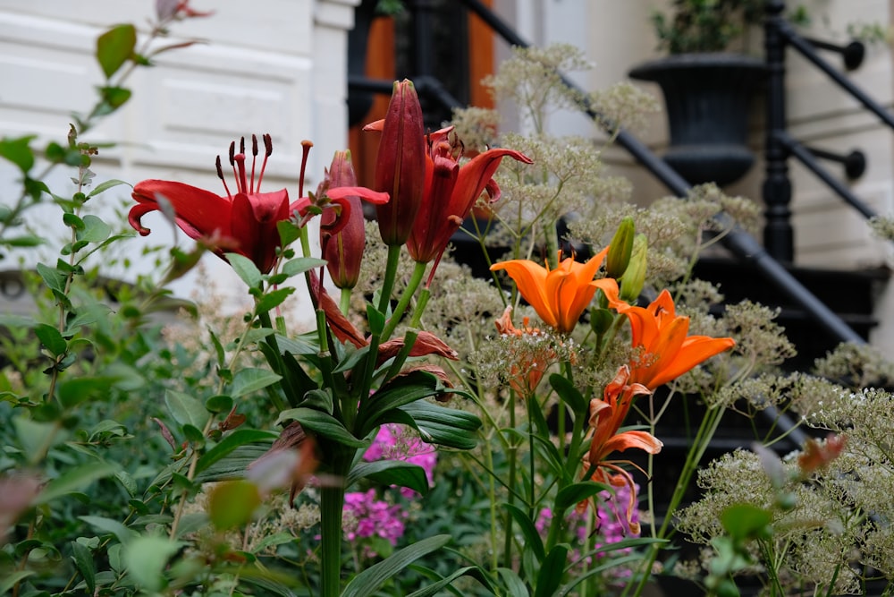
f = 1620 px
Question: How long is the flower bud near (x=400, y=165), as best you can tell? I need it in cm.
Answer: 9.9

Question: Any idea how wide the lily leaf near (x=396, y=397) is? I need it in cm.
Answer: 1.6

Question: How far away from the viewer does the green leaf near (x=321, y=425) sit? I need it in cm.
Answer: 95.4

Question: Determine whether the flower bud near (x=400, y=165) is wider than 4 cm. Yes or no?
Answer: no

